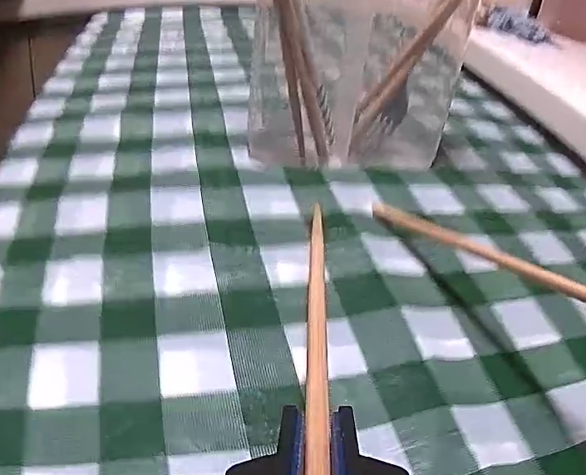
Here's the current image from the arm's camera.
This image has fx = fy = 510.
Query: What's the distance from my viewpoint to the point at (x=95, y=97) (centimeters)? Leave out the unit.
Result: 43.2
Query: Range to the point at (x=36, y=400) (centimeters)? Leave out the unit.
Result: 18.2
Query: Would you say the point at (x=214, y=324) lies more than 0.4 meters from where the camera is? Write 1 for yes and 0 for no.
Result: 0
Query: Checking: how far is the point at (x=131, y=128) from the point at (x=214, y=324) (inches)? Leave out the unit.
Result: 8.7
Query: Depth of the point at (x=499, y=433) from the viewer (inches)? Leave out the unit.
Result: 7.5
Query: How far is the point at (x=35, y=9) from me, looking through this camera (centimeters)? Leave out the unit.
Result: 65.8
